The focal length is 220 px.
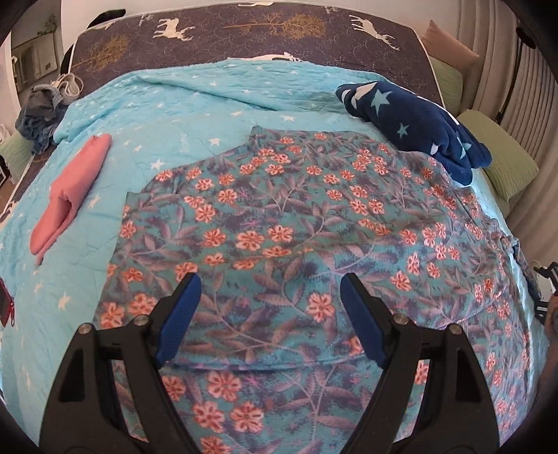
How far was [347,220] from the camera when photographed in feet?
0.571

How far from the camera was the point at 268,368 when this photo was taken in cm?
9.9

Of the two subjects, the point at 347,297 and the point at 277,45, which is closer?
the point at 347,297

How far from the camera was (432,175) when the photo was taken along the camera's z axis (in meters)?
0.218

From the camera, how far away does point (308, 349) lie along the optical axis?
0.106m

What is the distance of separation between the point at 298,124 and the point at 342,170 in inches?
5.51

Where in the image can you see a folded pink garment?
[70,192]

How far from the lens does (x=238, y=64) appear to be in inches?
21.96

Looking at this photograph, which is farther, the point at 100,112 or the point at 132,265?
the point at 100,112

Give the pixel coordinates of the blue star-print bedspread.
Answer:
(167, 115)

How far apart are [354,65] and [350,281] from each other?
85.3 cm

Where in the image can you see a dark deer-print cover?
(243, 31)

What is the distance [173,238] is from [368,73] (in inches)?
32.33

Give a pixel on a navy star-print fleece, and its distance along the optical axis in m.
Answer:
[418,122], 0.236 m

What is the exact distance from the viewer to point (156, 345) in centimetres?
6.0

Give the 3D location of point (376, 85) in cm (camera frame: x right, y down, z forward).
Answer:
(20.7, -26.2, 31.5)

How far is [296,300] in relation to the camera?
0.418ft

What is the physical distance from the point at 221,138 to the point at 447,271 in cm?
30.8

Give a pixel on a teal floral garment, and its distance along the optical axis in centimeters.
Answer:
(299, 223), 17.1 centimeters

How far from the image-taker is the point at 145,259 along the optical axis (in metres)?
0.140

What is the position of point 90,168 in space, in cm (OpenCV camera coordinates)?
(-29.5, -8.8, 25.3)
